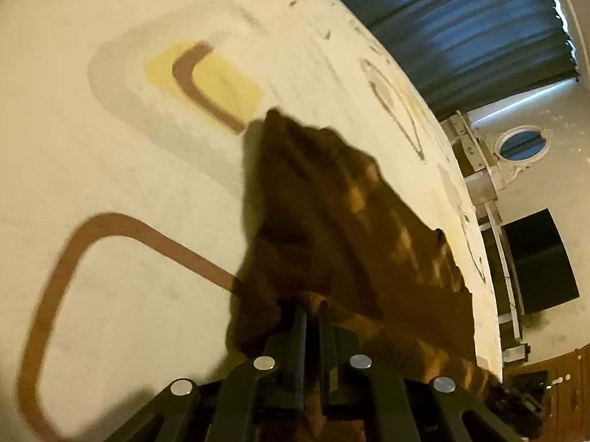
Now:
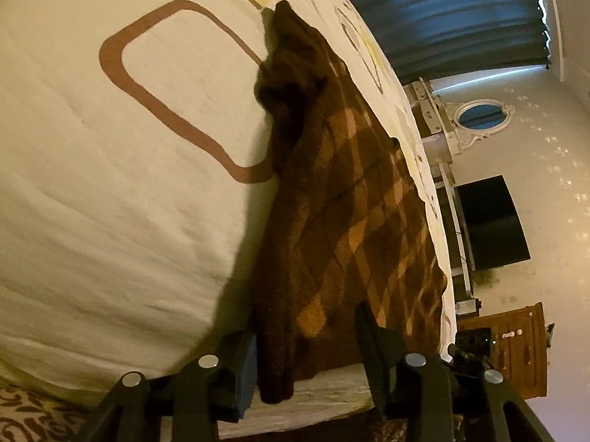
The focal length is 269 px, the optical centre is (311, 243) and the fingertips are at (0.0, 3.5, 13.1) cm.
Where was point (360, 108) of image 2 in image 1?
[397, 229]
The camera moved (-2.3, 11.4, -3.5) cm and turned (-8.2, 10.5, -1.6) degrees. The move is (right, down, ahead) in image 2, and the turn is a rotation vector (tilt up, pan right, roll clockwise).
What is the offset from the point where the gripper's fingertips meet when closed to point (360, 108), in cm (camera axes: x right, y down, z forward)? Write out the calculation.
Same point in image 1: (397, 229)
Lens distortion: too large to triangulate
Depth by eye ~ 29.2 cm
Right of the camera ~ 6.0 cm
Down from the camera ~ -16.3 cm
From the fingertips = (right, down, depth) - fingertips = (6.0, -16.3, 29.2) - (0.0, 3.5, 13.1) = (6.0, -19.8, 16.1) cm
Is that point where the fingertips would close? no
